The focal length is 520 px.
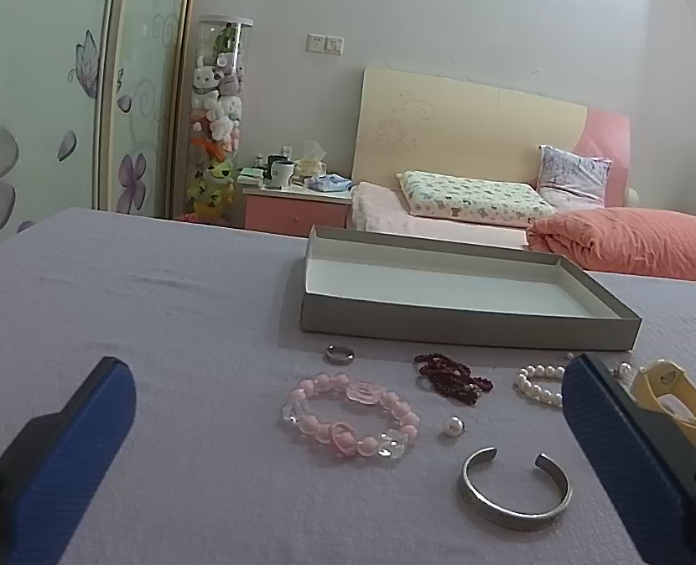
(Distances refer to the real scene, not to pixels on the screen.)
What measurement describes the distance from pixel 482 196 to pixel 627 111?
1.178 meters

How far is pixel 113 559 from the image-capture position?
0.192 meters

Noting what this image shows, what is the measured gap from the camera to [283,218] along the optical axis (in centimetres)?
219.2

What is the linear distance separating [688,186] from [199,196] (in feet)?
9.219

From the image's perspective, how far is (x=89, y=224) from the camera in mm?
601

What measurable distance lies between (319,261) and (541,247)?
137.8cm

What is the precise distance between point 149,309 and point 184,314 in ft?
0.104

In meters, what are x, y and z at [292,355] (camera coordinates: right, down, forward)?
(-0.043, 0.057, 0.394)

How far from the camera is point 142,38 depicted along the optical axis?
5.506ft

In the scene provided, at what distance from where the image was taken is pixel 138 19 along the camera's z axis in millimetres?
1599

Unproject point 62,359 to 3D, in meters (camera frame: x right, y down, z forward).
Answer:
(-0.204, 0.060, 0.329)

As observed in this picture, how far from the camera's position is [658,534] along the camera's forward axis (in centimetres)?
6.7

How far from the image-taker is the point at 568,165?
2.344 metres

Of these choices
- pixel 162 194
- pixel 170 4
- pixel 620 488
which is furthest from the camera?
pixel 162 194

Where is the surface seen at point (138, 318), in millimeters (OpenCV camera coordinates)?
(-174, 33, 406)

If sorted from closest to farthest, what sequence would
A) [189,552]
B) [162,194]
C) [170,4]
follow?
[189,552]
[170,4]
[162,194]

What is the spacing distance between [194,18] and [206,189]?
2.778ft

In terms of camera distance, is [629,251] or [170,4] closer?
[629,251]

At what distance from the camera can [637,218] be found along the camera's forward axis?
1478 mm

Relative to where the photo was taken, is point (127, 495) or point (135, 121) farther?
point (135, 121)

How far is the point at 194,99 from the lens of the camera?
213.3 centimetres

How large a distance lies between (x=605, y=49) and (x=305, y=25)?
1.609m

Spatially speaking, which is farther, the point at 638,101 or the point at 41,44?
the point at 638,101
